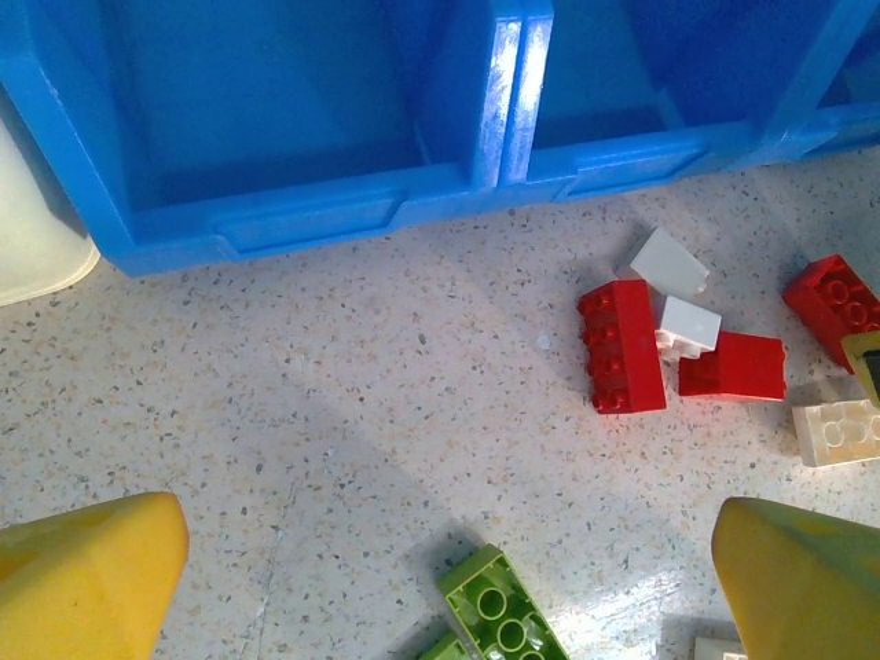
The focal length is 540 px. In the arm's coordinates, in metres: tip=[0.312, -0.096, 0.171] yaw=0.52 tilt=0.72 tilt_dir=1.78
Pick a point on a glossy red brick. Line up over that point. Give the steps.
Glossy red brick: at (615, 310)
Spot straight below the gripper: (360, 473)
Error right in the picture ≈ 0.115 m
Error up in the picture ≈ 0.076 m
Picture right, in the arm's axes = (cos(yaw), sin(yaw)) = (cos(0.52), sin(0.52)) = (0.868, 0.497)
Picture up, in the arm's axes = (-sin(yaw), cos(yaw)) = (-0.497, 0.868)
Move = error right × picture right + error up × picture up = 0.115 × (0.868, 0.497) + 0.076 × (-0.497, 0.868) = (0.062, 0.123) m
Target = tip + move = (0.312, -0.096) + (0.062, 0.123) = (0.374, 0.027) m
Distance to move = √(0.062² + 0.123²) = 0.138 m
Already lined up (within 0.02 m)? 0.138 ≥ 0.02, so no
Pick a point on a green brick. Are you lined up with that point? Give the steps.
Green brick: at (484, 591)
Spot straight below the gripper: (360, 473)
Error right in the picture ≈ 0.051 m
Error up in the picture ≈ -0.049 m
Picture right, in the arm's axes = (cos(yaw), sin(yaw)) = (cos(0.52), sin(0.52)) = (0.868, 0.497)
Picture up, in the arm's axes = (-sin(yaw), cos(yaw)) = (-0.497, 0.868)
Move = error right × picture right + error up × picture up = 0.051 × (0.868, 0.497) + (-0.049) × (-0.497, 0.868) = (0.069, -0.017) m
Target = tip + move = (0.312, -0.096) + (0.069, -0.017) = (0.381, -0.113) m
Distance to move = √(0.069² + (-0.017)²) = 0.071 m
Lined up (within 0.02 m)? 0.071 ≥ 0.02, so no
